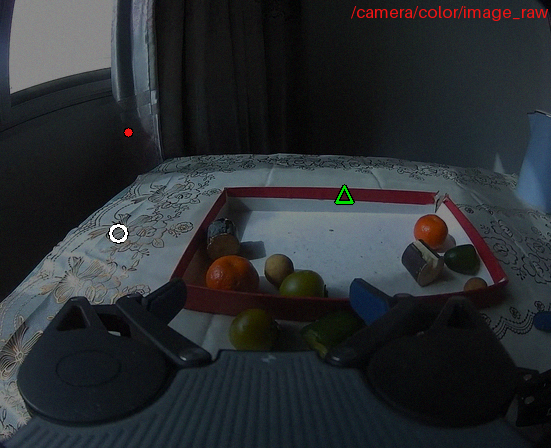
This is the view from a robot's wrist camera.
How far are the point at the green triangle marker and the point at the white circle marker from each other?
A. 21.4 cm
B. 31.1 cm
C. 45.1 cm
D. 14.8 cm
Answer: B
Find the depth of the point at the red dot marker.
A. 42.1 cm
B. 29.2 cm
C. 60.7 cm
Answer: C
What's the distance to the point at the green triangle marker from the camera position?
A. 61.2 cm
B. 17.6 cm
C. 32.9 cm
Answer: C
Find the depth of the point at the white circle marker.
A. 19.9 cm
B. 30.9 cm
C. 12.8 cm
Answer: B
